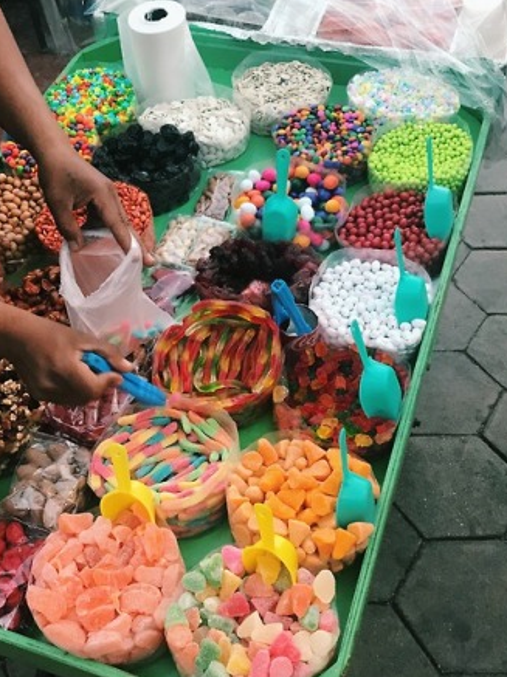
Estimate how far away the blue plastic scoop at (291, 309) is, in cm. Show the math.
Edge pixels: (272, 282), (305, 335)
True size ≈ 13.9 cm
Size in the image = sqrt((305 - 272)^2 + (335 - 282)^2) = 62 px
Focal length ≈ 830 px
Depth = focal length * true size / size in the image = 830 * 13.9 / 62 = 186.1 cm
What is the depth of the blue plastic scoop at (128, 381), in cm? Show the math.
Edge pixels: (84, 352), (164, 406)
True size ≈ 17.6 cm
Size in the image = sqrt((164 - 84)^2 + (406 - 352)^2) = 97 px
Depth = focal length * true size / size in the image = 830 * 17.6 / 97 = 150.6 cm
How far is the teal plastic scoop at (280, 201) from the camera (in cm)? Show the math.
Edge pixels: (286, 148), (276, 241)
True size ≈ 23.6 cm
Size in the image = sqrt((286 - 276)^2 + (241 - 148)^2) = 94 px
Depth = focal length * true size / size in the image = 830 * 23.6 / 94 = 208.4 cm
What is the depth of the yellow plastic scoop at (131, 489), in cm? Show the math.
Edge pixels: (114, 442), (114, 521)
True size ≈ 14.6 cm
Size in the image = 521 - 442 = 79 px
Depth = focal length * true size / size in the image = 830 * 14.6 / 79 = 153.4 cm
